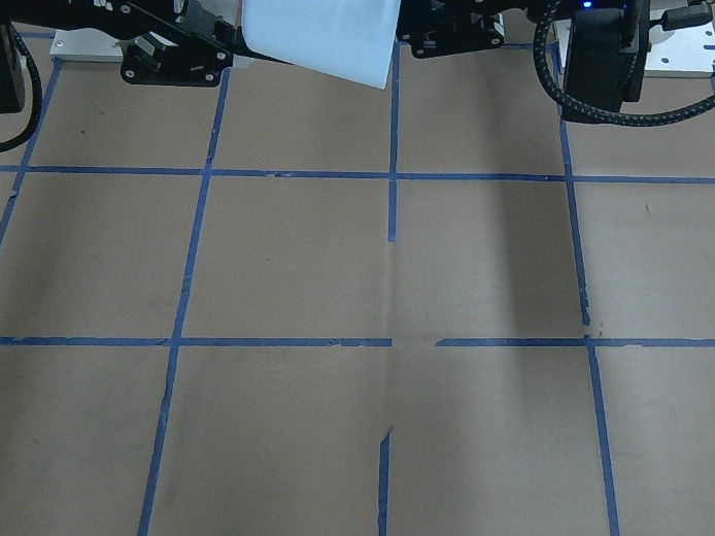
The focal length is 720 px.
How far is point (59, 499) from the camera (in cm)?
74.7
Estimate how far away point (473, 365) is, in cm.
83.9
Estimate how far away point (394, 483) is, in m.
0.771
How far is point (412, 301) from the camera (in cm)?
88.0
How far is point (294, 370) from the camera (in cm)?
82.8
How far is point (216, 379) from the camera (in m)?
0.827
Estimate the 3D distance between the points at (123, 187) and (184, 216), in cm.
9.7
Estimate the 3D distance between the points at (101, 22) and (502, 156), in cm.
63.8
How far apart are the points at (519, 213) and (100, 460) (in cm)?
56.9
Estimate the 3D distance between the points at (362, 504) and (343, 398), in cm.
11.7
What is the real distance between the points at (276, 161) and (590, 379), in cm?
50.0
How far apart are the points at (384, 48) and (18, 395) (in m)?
0.660
